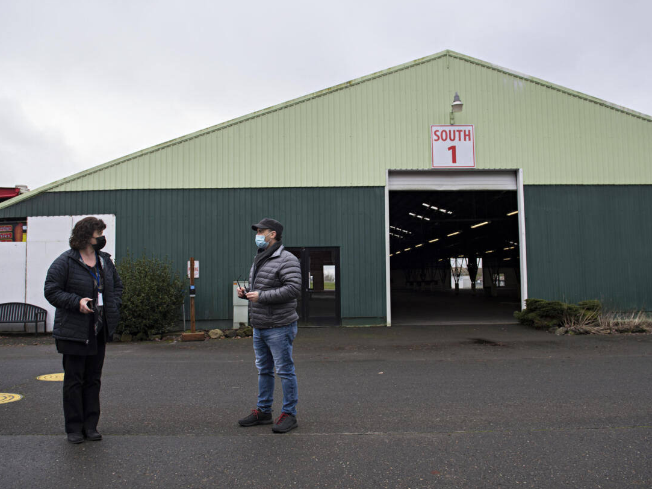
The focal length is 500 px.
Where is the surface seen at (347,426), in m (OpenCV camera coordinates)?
(0.19, 1.68, 4.58)

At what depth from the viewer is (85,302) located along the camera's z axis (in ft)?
13.3

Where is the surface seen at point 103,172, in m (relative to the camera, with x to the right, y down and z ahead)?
(-6.37, -2.06, 14.12)

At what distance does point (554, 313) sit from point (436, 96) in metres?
6.90

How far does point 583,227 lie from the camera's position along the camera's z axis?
1465cm

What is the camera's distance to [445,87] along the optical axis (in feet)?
47.8

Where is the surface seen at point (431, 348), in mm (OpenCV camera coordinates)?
(2135, 2119, 10079)

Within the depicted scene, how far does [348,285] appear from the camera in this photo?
14.1 m

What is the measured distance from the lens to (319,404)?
5.43 metres

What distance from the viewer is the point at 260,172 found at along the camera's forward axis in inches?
564

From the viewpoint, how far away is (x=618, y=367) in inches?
296

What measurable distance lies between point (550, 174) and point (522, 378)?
959 cm

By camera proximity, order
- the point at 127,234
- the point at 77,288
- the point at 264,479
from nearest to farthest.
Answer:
the point at 264,479 → the point at 77,288 → the point at 127,234

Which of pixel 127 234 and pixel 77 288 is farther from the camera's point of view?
pixel 127 234

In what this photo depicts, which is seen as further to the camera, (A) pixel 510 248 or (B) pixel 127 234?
(A) pixel 510 248

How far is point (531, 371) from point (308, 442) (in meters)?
4.56

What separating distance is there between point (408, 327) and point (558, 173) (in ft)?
21.0

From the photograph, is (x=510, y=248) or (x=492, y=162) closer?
(x=492, y=162)

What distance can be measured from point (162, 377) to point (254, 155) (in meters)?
8.48

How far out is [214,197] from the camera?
14.3 meters

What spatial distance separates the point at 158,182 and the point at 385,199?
654cm

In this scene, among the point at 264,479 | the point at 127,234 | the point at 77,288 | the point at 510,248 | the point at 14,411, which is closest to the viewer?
the point at 264,479

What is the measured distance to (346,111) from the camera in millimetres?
14486
